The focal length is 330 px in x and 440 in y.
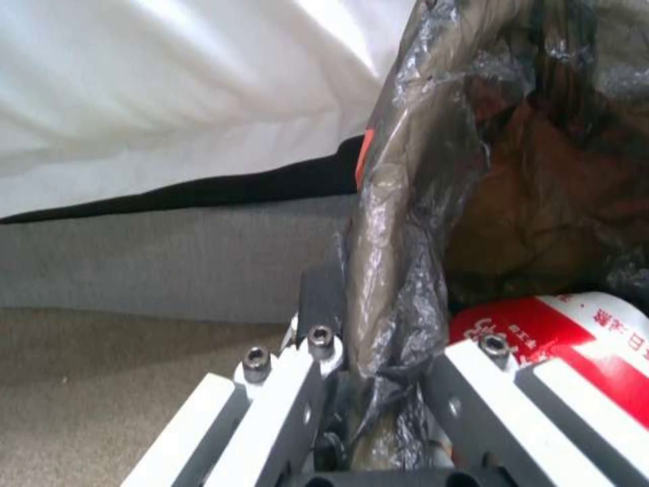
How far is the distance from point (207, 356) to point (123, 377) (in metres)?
0.11

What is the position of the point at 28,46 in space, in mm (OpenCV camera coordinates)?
(-192, -97, 213)

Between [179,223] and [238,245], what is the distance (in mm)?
78

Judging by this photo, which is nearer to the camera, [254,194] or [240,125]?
[240,125]

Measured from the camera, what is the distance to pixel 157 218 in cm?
41.0

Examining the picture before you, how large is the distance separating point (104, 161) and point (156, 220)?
13.4 cm

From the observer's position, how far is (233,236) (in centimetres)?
43.9

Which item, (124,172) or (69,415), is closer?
(124,172)

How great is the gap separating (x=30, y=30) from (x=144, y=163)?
0.329ft

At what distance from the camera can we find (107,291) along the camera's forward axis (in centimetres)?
47.7

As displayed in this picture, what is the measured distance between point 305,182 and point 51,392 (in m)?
0.40

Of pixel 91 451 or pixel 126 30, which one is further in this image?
pixel 91 451

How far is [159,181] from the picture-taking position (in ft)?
1.01

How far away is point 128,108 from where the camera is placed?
0.25 meters

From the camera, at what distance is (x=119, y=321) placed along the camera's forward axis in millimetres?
504

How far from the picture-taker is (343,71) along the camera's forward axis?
0.956ft

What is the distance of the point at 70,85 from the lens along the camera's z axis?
23.2 cm

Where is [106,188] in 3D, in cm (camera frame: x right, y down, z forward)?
(-19.6, -3.9, 29.5)

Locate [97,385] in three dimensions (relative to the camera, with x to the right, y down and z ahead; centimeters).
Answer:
(-31.0, 14.4, 44.9)

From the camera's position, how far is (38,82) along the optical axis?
8.91 inches

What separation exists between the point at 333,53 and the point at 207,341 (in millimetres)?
380
